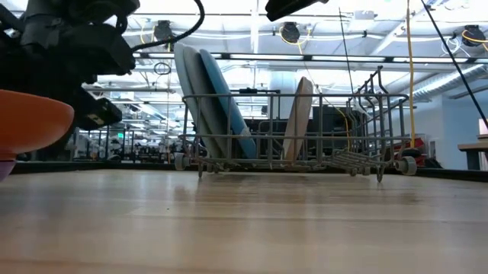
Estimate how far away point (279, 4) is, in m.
0.277
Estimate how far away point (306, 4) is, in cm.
31.7
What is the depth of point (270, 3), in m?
0.280
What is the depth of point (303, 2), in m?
0.310
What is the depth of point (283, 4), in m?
0.276
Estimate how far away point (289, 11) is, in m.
0.314
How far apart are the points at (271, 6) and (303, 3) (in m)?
0.057
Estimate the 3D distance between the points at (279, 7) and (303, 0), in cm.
5.3
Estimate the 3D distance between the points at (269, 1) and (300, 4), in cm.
5.4
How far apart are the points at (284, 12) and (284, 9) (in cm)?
0.4
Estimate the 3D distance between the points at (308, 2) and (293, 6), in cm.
1.8
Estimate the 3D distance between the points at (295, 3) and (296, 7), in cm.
0.5
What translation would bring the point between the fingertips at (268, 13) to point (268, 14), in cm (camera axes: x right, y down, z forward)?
0.1, -0.5, 1.5
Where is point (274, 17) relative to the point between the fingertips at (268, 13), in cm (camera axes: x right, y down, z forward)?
0.9, -0.2, 1.4
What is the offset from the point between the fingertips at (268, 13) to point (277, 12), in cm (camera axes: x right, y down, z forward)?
1.2, -0.7, 1.2
